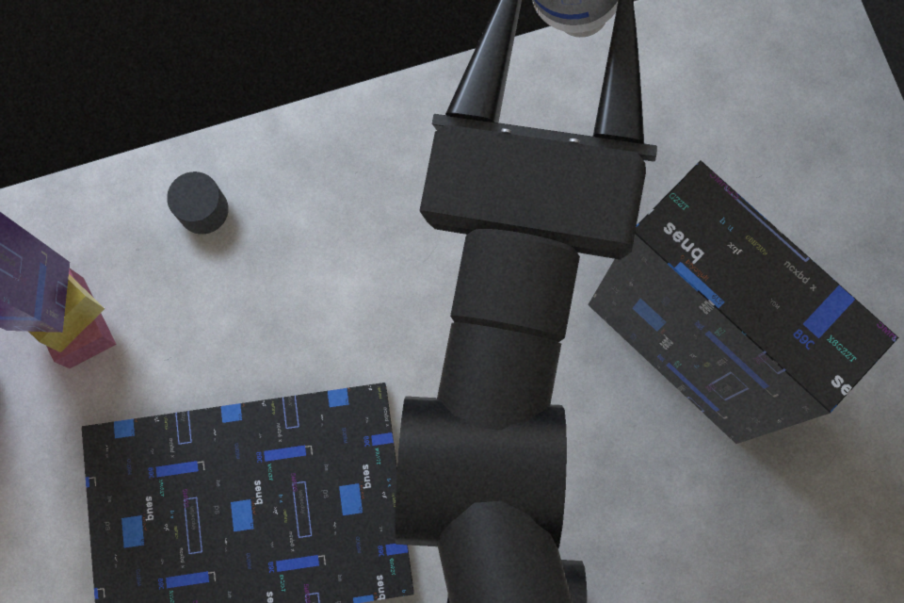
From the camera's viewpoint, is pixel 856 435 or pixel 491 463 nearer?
pixel 491 463

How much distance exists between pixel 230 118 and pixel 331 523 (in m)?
0.83

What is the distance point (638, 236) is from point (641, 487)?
25.2 centimetres

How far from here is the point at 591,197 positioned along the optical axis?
1.760ft

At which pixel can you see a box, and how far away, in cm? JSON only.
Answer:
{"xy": [737, 312], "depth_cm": 63.1}

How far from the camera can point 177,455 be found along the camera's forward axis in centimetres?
81.0

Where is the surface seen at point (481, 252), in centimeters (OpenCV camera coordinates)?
(1.4, -2.4, 53.4)

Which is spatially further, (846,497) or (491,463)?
(846,497)

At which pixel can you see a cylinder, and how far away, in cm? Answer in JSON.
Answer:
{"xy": [198, 203], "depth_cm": 82.8}

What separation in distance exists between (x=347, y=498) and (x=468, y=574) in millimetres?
313

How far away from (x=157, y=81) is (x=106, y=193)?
51.0cm

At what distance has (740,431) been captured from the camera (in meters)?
0.79

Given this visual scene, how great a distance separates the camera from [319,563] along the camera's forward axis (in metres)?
0.80

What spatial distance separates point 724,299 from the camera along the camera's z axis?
63.2cm

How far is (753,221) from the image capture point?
25.26 inches

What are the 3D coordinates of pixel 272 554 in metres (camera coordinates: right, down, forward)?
(-0.128, 0.180, 0.796)

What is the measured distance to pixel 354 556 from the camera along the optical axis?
796 millimetres

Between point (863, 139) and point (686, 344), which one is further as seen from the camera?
point (863, 139)

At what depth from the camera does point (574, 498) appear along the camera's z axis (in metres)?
0.82
